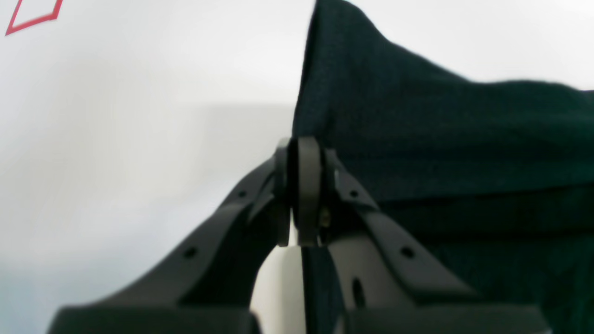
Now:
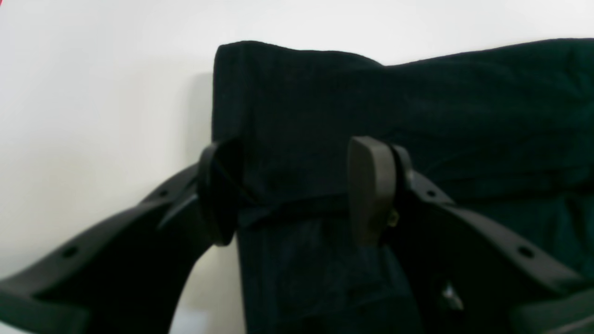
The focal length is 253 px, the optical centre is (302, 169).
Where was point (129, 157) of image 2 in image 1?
[199, 176]
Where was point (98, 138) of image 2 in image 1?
[171, 158]
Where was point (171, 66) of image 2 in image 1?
[245, 99]
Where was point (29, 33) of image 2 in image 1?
[116, 61]
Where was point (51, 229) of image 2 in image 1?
[118, 239]
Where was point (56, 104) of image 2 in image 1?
[135, 124]
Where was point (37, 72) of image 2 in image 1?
[121, 95]
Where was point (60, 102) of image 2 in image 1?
[139, 123]
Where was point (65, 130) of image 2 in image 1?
[142, 148]
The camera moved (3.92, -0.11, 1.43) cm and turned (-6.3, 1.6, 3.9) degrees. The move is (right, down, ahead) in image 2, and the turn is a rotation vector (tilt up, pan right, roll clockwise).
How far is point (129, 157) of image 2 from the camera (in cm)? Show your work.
Match in image 1: (199, 176)
Lens distortion: small
Without the rotation = (199, 176) rotated by (6.3, -1.6, -3.9) degrees = (190, 155)
Parallax in x = 190 − 129 = 61 px
Pixels from centre = 190 − 302 = -112 px
Depth = (focal length × move right − pixels from centre × move ahead) / parallax = (253 × 3.92 − (-112) × 1.43) / 61 = (991.76 − (-160.16)) / 61 = 1151.92 / 61 = 18.9 cm
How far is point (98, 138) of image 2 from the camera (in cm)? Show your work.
Match in image 1: (171, 158)
Lens distortion: small
Without the rotation = (171, 158) rotated by (6.3, -1.6, -3.9) degrees = (159, 139)
Parallax in x = 159 − 98 = 61 px
Pixels from centre = 159 − 302 = -143 px
Depth = (focal length × move right − pixels from centre × move ahead) / parallax = (253 × 3.92 − (-143) × 1.43) / 61 = (991.76 − (-204.49)) / 61 = 1196.25 / 61 = 19.6 cm
